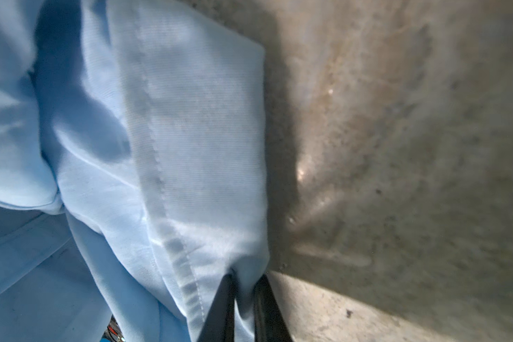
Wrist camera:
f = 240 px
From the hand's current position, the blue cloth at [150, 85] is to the left.
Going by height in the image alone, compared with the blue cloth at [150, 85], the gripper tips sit lower.
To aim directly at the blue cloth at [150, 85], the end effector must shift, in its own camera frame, up.
